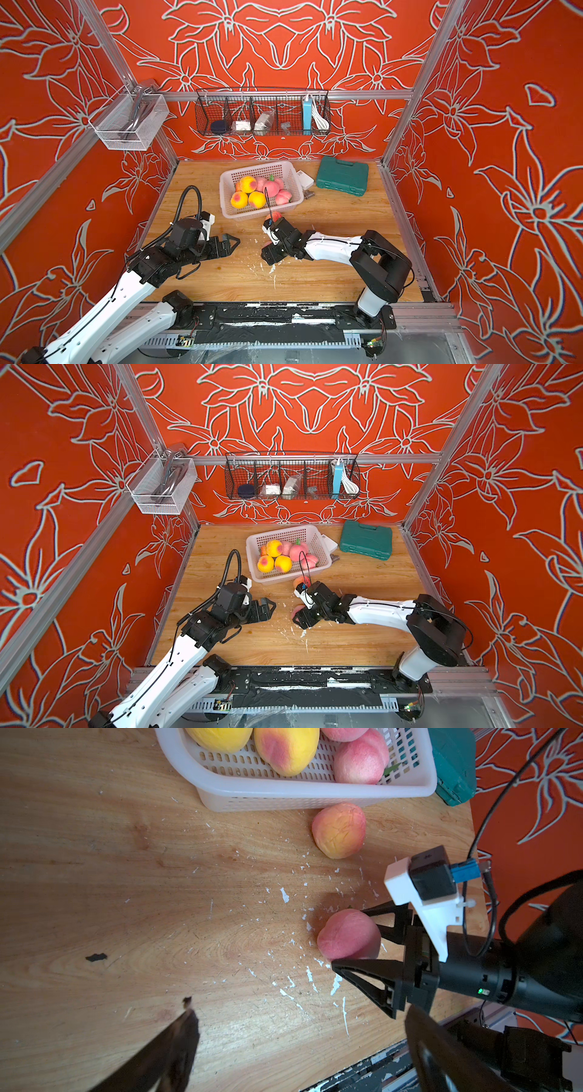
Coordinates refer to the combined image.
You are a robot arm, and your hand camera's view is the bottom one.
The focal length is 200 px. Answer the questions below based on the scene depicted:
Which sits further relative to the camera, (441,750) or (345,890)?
(441,750)

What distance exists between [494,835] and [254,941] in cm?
78.8

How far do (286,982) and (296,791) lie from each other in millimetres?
203

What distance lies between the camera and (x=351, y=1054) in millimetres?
294

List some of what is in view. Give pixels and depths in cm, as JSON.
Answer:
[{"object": "orange-pink peach", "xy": [339, 831], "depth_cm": 25.7}, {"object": "pink peach", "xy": [349, 935], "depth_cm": 23.3}]

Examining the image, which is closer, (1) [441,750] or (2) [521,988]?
(2) [521,988]

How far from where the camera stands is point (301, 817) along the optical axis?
0.987 feet

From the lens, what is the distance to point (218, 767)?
0.800ft

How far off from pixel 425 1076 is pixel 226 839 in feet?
0.823

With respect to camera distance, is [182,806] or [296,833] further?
[296,833]

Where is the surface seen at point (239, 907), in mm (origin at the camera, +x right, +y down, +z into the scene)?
(-65, 4, 242)

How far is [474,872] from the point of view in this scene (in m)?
0.160

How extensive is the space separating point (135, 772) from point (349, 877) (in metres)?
0.294

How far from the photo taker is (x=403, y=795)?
252 millimetres

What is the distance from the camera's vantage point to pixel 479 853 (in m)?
0.646

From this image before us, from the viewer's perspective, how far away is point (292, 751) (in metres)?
0.234

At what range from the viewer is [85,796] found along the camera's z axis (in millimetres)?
186

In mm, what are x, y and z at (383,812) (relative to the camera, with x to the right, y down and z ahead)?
(172, -165, 396)
